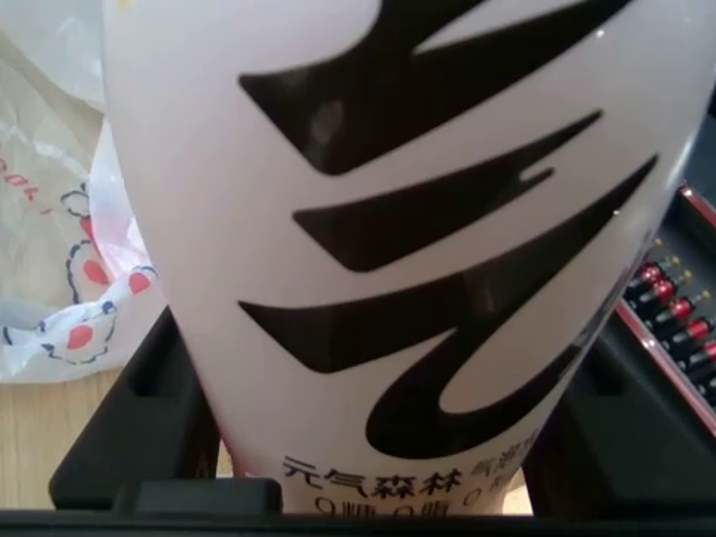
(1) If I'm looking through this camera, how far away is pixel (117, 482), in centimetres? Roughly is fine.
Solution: 7 centimetres
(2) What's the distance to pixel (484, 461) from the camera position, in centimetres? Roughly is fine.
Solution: 8 centimetres
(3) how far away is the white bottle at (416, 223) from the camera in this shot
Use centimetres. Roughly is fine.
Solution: 5 centimetres
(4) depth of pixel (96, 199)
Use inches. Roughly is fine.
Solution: 10 inches
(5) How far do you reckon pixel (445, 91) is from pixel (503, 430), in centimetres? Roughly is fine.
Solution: 5 centimetres
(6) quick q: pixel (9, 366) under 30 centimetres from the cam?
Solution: Yes
